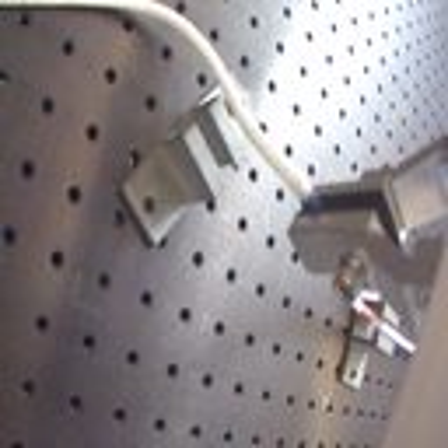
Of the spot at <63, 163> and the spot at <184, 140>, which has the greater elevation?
spot at <184, 140>
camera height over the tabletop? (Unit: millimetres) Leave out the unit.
171
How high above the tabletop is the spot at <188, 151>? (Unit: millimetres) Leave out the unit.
25
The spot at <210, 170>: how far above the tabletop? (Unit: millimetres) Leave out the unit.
27
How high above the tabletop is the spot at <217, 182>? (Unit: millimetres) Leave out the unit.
27
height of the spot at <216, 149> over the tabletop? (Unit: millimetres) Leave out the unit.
16
